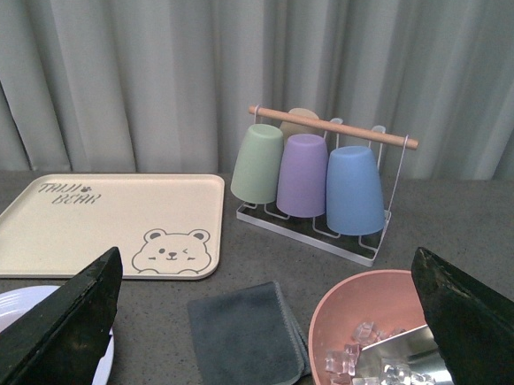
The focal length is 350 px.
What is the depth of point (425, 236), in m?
0.560
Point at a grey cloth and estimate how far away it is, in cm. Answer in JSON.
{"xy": [249, 340], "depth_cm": 39.6}
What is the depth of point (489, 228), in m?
0.574
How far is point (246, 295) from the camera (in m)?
0.443
